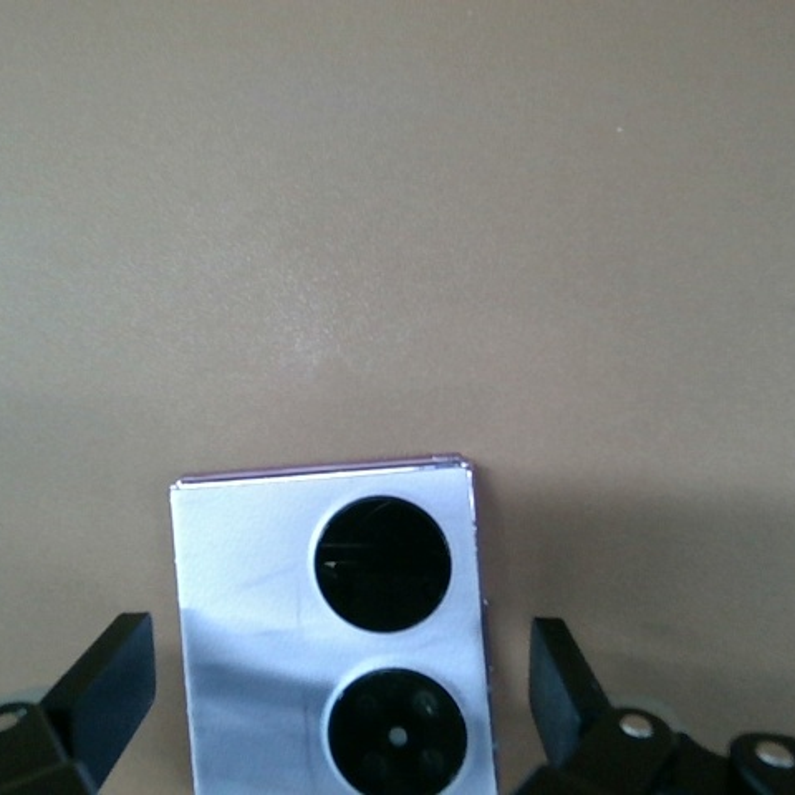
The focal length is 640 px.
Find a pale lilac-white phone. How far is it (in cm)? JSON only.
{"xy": [330, 630], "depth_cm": 14.8}
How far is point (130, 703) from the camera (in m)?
0.136
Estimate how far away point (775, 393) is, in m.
0.158
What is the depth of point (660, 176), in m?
0.163
